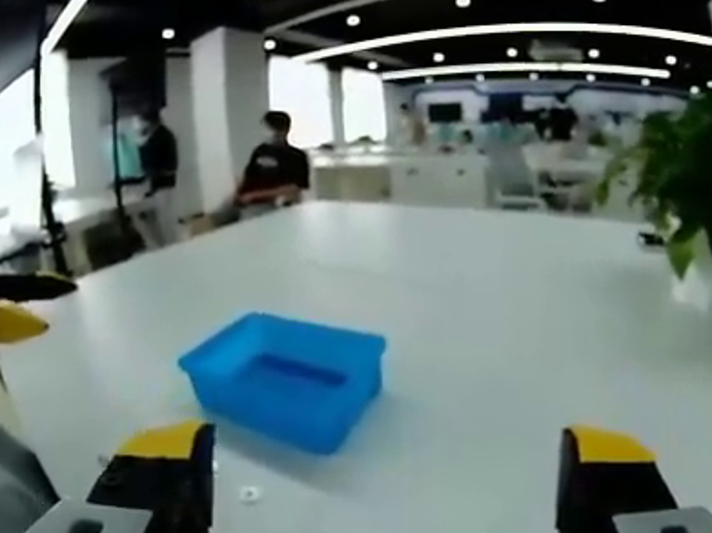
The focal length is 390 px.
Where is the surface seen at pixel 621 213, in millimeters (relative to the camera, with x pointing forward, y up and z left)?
(2158, 337, -1808)

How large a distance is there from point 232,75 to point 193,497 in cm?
407.3

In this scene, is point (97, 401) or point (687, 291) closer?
point (97, 401)

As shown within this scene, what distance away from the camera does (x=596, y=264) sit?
24.46 inches

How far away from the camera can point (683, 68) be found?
10.242 feet

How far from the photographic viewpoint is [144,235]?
7.126 feet

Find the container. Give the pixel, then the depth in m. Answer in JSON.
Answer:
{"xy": [286, 381], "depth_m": 0.387}

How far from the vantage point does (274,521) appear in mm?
226

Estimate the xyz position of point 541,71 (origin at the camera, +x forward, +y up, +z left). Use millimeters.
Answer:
(4212, 2581, -2451)

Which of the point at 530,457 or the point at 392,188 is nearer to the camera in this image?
the point at 530,457

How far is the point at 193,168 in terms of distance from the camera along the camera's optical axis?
421.6cm

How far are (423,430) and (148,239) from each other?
2344mm

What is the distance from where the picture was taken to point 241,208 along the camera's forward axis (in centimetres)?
242.8

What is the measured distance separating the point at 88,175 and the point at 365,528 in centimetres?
445.2

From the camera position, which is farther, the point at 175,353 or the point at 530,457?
the point at 175,353

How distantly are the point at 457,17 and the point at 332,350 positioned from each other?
4.988m

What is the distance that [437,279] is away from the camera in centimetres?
63.2

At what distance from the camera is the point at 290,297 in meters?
0.600
